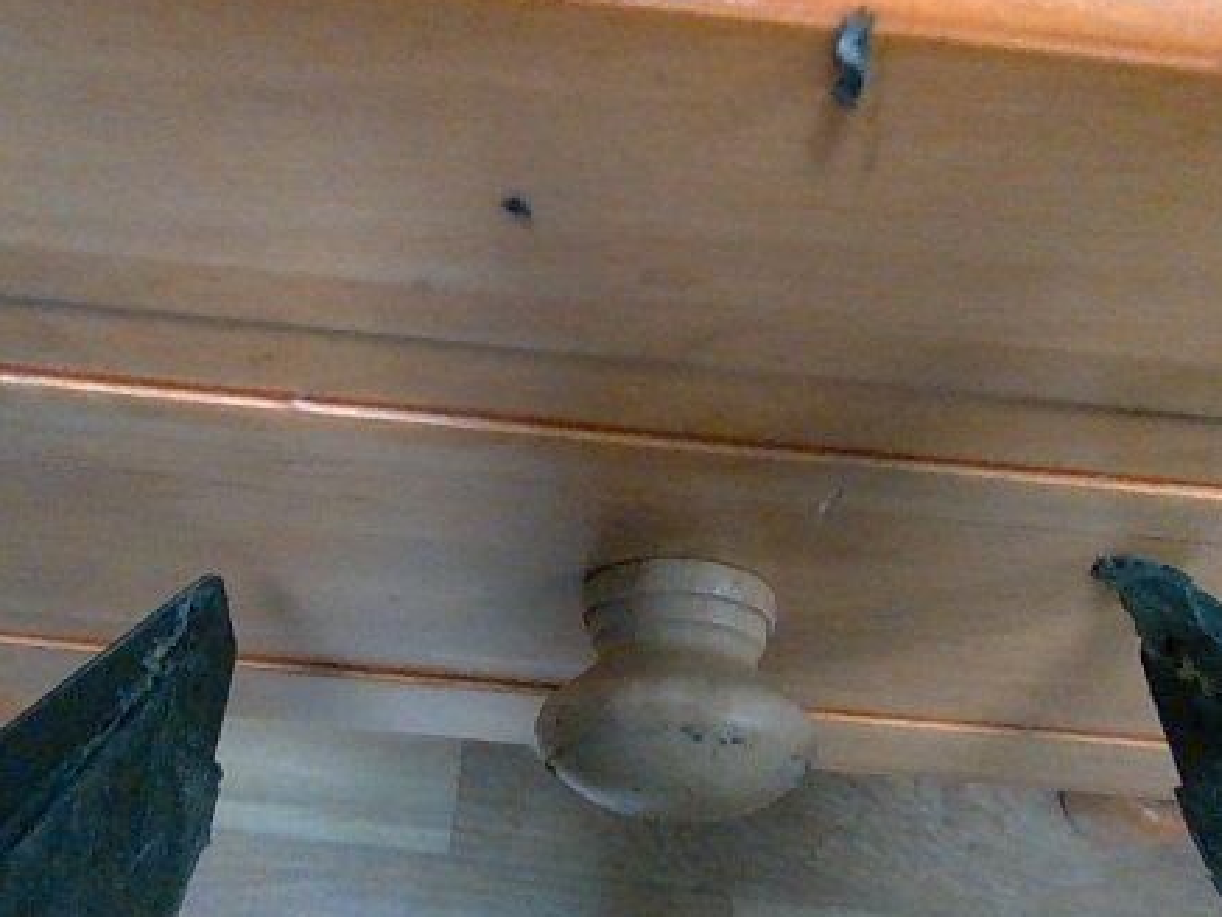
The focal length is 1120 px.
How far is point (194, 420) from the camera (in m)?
0.09
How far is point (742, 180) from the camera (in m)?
0.06
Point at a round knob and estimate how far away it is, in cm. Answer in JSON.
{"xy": [680, 694], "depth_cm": 9.1}
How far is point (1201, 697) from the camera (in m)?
0.09
